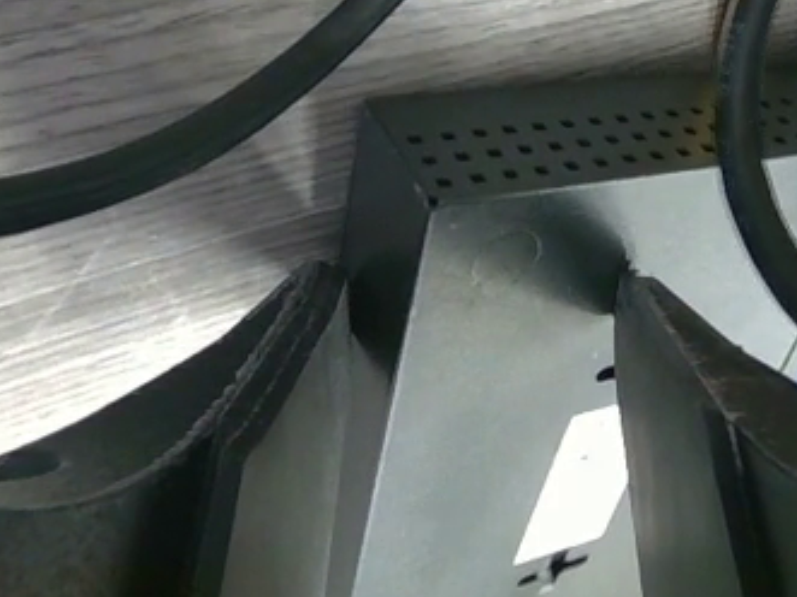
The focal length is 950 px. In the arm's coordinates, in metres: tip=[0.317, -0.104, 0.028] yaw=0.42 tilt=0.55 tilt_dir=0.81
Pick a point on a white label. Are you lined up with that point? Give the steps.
White label: at (588, 475)
Where the gripper would land: (481, 282)
Offset right in the image ≈ 0.017 m
Offset up in the image ≈ -0.050 m
Image right, in the arm's axes = (cos(yaw), sin(yaw)) = (cos(0.42), sin(0.42)) = (0.913, 0.408)
Image up, in the arm's axes = (-sin(yaw), cos(yaw)) = (-0.408, 0.913)
Move = offset right × image right + offset up × image up = 0.017 × (0.913, 0.408) + (-0.050) × (-0.408, 0.913) = (0.036, -0.039) m
New position = tip + move = (0.317, -0.104) + (0.036, -0.039) = (0.353, -0.143) m
Distance to move = √(0.036² + (-0.039)²) = 0.053 m
Lined up (within 0.02 m)? 0.053 ≥ 0.02, so no
